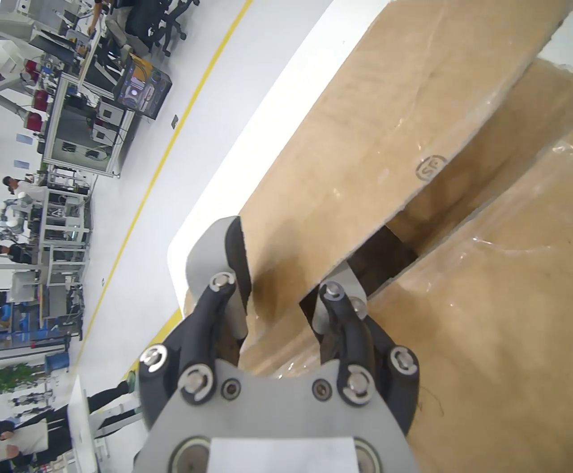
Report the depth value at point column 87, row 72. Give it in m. 2.10 meters from the camera.
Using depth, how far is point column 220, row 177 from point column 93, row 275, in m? My estimate is 4.57 meters.
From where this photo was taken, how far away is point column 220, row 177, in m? Around 0.49 meters.
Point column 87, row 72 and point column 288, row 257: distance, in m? Roughly 3.40 meters in a straight line.
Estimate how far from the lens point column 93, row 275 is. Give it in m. Point column 93, row 275 sits about 3.67 meters away.
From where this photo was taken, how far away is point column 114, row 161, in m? It's about 2.93 meters away.
